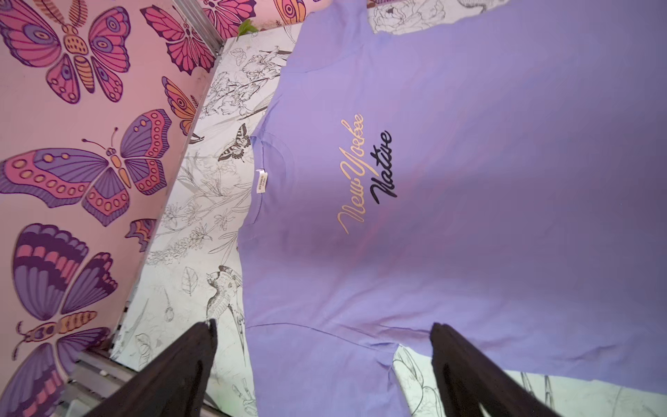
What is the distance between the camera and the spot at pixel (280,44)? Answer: 541 mm
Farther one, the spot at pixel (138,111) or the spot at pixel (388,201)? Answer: the spot at pixel (138,111)
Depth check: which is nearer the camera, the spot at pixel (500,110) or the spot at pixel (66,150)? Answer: the spot at pixel (500,110)
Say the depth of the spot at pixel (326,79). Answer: 463 mm
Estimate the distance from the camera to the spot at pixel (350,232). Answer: 345 mm
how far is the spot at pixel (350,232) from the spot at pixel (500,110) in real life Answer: 272 mm
